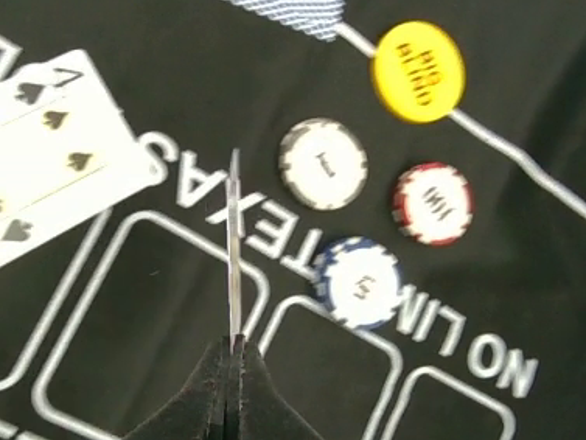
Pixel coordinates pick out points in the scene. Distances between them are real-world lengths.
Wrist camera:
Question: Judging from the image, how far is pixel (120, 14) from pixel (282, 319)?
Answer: 15.0 cm

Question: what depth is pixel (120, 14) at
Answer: 26.4 cm

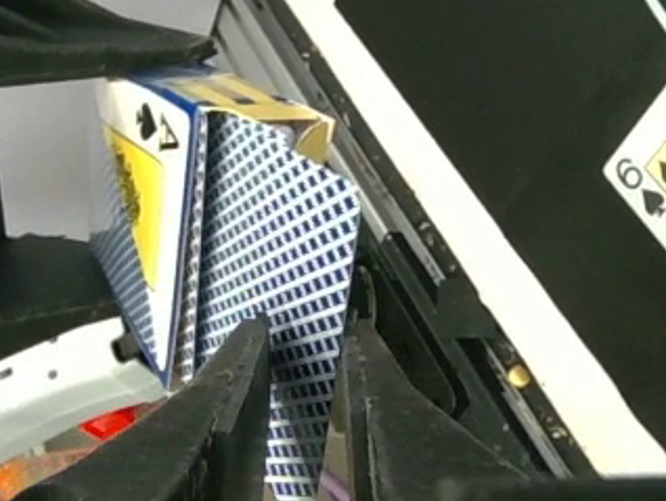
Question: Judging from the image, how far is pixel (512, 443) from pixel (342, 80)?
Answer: 24.5 cm

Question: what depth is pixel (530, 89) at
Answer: 38.1 cm

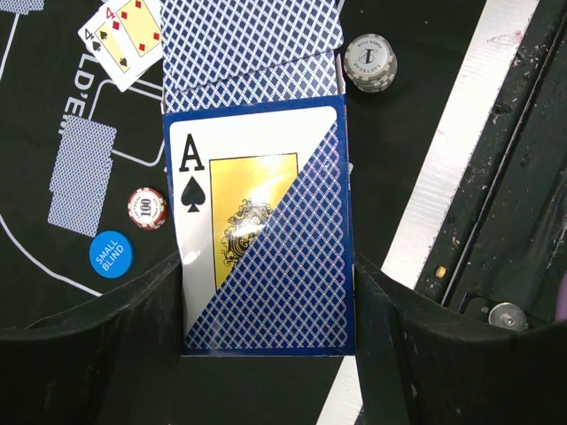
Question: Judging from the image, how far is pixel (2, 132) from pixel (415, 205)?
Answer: 45.7 cm

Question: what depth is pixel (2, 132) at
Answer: 39.1 cm

